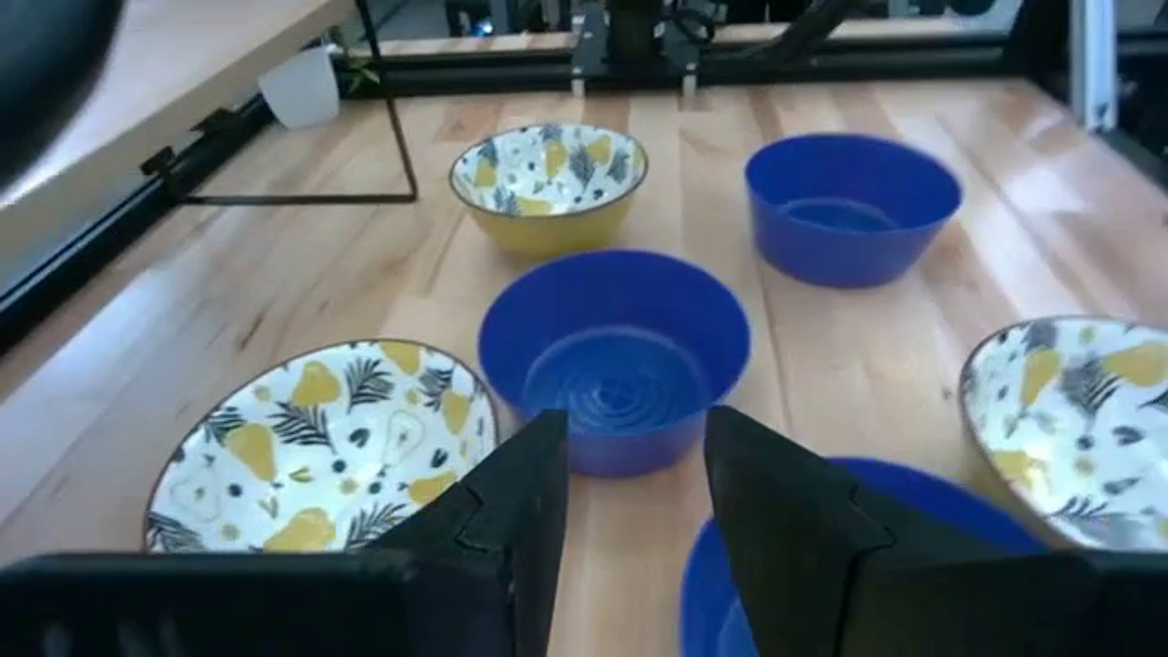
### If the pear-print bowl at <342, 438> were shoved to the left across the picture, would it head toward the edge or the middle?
The edge.

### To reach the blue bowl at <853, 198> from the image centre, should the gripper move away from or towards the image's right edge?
Towards.

